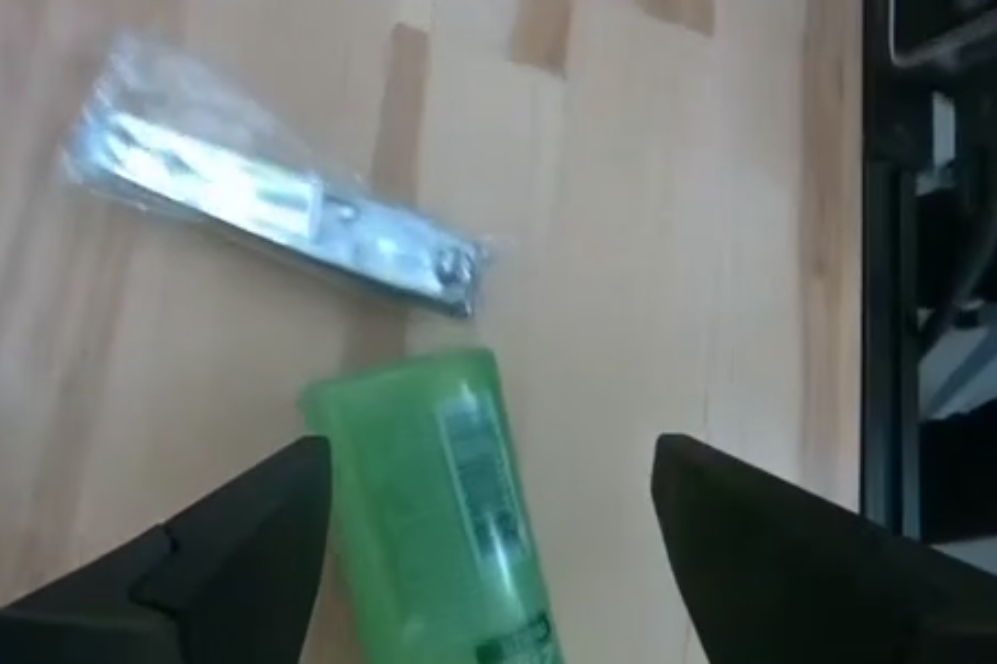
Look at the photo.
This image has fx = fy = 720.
**Question:** Of the two sideways gaps around the wrapped silvery tube, is the gap to the left border the smaller one?
Options: yes | no
**Answer:** yes

**Question:** If this photo were flipped upside down, would the wrapped silvery tube appear below the green bottle at <444, 519>?
Options: no | yes
**Answer:** yes

**Question:** Were the wrapped silvery tube swapped with the green bottle at <444, 519>, would the wrapped silvery tube move toward the left side of the frame?
Options: yes | no
**Answer:** no

**Question:** Working up from the photo's lower edge, would the green bottle at <444, 519> be met sooner than the wrapped silvery tube?
Options: yes | no
**Answer:** yes

